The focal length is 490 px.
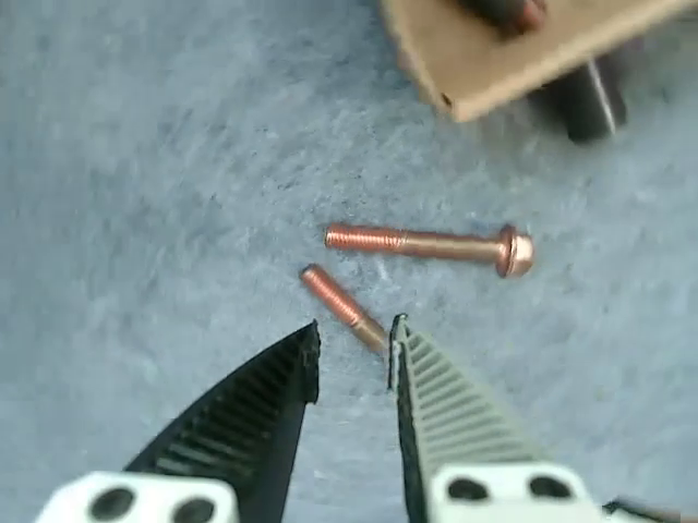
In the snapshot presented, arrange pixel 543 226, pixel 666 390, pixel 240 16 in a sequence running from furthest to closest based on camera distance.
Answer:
pixel 666 390
pixel 543 226
pixel 240 16

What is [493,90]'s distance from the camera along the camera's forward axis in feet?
0.40

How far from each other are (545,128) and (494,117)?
0.062ft

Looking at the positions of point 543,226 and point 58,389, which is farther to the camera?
point 58,389

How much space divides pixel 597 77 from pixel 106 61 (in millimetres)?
164

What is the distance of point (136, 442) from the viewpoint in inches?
9.20

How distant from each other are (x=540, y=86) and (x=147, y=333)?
7.18 inches

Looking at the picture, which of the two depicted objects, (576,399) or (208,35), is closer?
(208,35)

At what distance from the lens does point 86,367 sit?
219 mm

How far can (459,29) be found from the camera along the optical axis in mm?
163

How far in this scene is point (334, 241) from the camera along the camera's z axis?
19.2cm

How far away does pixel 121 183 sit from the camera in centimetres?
18.7

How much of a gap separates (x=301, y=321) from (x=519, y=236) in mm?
94

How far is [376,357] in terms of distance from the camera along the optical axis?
0.21m

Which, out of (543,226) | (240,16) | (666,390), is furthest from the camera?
(666,390)

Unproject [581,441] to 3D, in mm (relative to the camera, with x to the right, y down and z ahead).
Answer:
(107, 83, 226)

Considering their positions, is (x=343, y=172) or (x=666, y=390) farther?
(x=666, y=390)

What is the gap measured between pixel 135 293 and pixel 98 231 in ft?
0.10

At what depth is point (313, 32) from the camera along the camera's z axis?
0.17m

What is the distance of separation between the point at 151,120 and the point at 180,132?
11 mm

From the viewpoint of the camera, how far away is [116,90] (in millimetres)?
175

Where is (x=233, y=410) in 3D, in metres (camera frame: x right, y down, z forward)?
(-0.023, 0.029, 0.098)

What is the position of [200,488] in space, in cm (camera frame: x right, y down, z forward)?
(-2.2, 3.4, 7.4)
